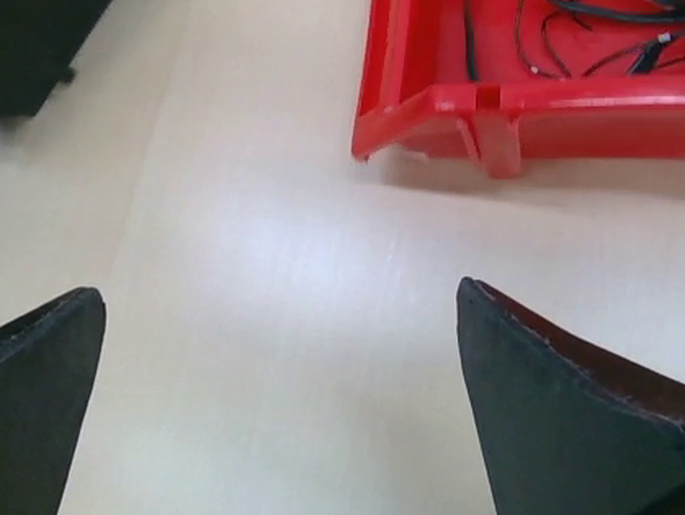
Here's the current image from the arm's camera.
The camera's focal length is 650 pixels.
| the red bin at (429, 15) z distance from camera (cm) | 27.0 |
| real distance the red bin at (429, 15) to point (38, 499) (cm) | 23.2 |
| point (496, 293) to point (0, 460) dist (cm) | 9.5 |
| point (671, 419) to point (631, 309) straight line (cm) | 18.6 |
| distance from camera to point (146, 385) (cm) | 29.6 |
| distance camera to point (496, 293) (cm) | 13.5 |
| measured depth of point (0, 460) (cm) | 9.7 |
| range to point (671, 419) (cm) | 7.5 |
